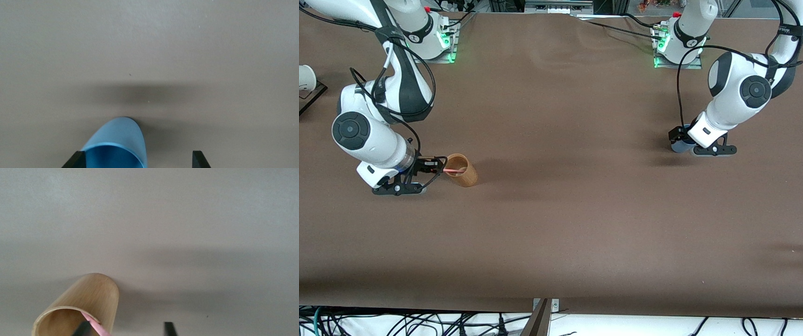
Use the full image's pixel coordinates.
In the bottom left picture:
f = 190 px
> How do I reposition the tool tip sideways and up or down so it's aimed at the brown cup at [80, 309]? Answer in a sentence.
Lining up the fingers on the brown cup at [80, 309] means moving them 53 millimetres to the left and 5 millimetres up.
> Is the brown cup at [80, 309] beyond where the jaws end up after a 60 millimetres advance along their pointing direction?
No
